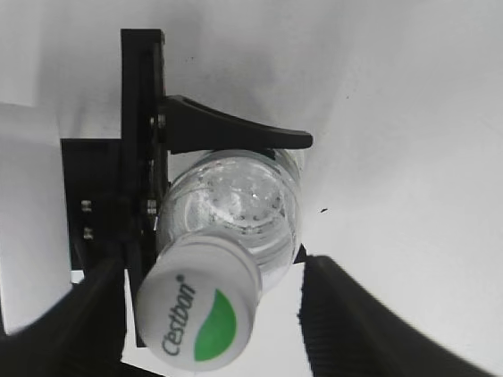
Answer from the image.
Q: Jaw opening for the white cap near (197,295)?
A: 3.0 centimetres.
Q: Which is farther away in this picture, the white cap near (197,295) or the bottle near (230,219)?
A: The bottle.
